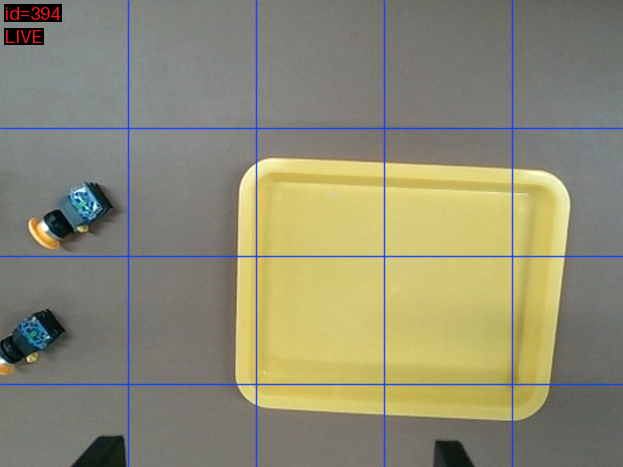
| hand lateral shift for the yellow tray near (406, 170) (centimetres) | right: 10 |
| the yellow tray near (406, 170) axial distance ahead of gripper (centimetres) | 38 |
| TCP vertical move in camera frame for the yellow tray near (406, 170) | up |
